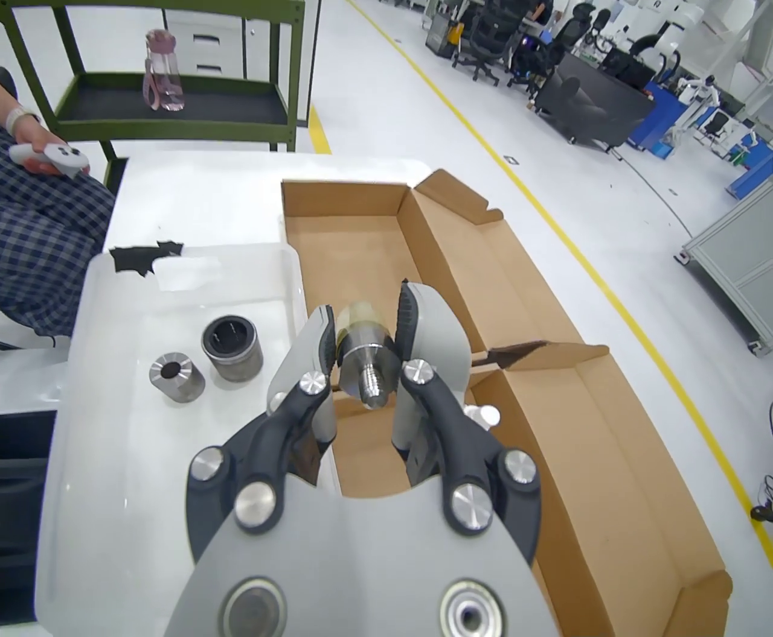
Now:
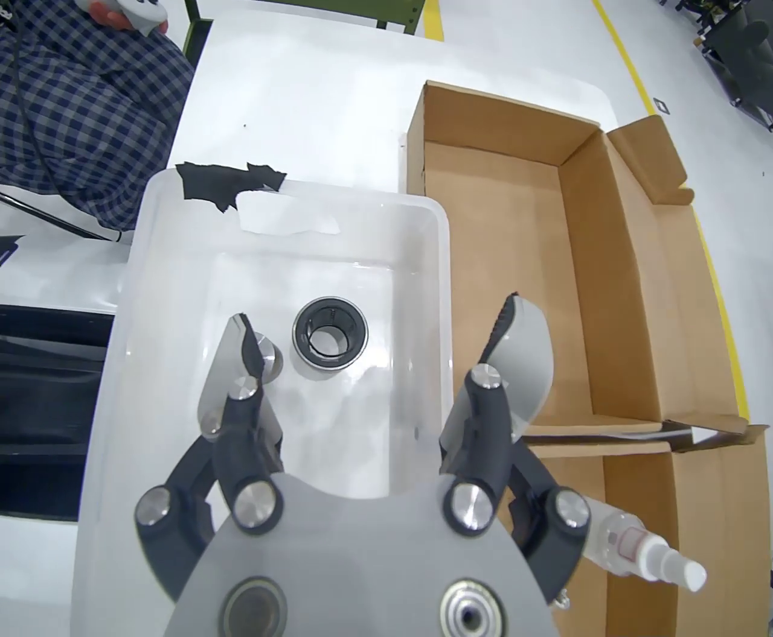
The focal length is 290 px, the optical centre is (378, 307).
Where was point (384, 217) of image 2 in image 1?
[257, 261]
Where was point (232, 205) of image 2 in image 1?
[150, 270]
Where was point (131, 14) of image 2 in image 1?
[59, 164]
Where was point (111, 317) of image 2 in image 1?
[53, 412]
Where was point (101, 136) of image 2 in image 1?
[40, 254]
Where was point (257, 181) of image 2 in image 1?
[166, 252]
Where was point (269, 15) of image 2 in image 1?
[171, 153]
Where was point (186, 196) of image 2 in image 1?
[117, 270]
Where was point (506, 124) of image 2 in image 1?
[347, 196]
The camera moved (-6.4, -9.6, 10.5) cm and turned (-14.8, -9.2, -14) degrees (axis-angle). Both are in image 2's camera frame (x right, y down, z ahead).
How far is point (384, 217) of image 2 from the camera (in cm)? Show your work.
In image 1: (257, 261)
Lens distortion: small
Without the rotation = (257, 261) rotated by (14.8, 9.2, 14) degrees = (325, 160)
Parallax in x = 325 − 384 = -59 px
Pixels from centre = 325 − 378 = -53 px
Depth = (focal length × move right − pixels from centre × move ahead) ÷ parallax = (290 × (-6.4) − (-53) × 10.5) ÷ (-59) = (-1856 − (-556.5)) ÷ (-59) = -1299.5 ÷ (-59) = 22.0 cm
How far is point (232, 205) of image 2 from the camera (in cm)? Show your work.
In image 1: (150, 270)
Lens distortion: small
Without the rotation = (150, 270) rotated by (14.8, 9.2, 14) degrees = (225, 149)
Parallax in y = 149 − 205 = -56 px
Pixels from centre = 149 − 307 = -158 px
Depth = (focal length × move down − pixels from centre × move ahead) ÷ parallax = (290 × (-9.6) − (-158) × 10.5) ÷ (-56) = (-2784 − (-1659)) ÷ (-56) = -1125 ÷ (-56) = 20.1 cm
